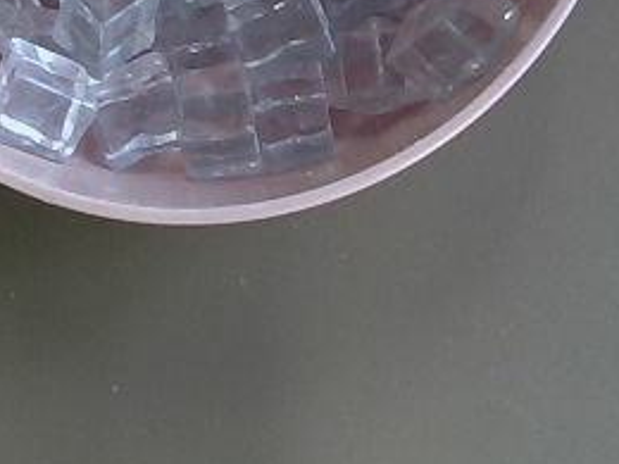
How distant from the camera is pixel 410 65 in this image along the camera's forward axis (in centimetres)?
28.2

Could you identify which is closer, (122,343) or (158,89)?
(158,89)

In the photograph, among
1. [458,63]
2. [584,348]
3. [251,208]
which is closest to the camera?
[251,208]

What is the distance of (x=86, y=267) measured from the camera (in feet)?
1.12

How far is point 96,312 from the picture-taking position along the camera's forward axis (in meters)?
0.34

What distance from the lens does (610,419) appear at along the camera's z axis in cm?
33.3

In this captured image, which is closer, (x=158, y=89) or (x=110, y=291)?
(x=158, y=89)

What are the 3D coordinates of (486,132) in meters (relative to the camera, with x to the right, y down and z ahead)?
(0.054, -0.030, 0.338)

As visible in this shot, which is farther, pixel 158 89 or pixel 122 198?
pixel 158 89

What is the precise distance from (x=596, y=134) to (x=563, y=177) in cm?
1.6

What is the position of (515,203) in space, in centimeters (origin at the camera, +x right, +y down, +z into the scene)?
(6.2, -0.9, 33.7)

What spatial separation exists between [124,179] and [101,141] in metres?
0.02

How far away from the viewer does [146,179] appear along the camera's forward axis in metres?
0.28

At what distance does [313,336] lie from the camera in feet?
1.11

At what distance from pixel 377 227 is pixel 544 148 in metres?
0.06

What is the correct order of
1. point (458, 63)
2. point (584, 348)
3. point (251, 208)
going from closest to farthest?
point (251, 208)
point (458, 63)
point (584, 348)

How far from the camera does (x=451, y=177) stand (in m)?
0.34

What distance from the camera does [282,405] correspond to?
13.29 inches

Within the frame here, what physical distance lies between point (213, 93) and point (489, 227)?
0.10 meters

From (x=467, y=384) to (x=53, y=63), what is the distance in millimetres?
154

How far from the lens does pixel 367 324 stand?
1.107 feet

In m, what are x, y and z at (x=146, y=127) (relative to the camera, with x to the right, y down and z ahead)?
(-0.043, -0.028, 0.292)
